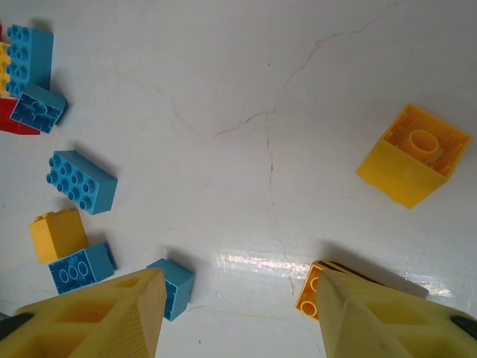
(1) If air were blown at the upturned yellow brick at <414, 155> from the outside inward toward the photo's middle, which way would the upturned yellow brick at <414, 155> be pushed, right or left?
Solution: left
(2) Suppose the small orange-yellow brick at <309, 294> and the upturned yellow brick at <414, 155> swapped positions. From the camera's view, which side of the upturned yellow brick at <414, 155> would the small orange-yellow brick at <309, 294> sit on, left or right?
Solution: right
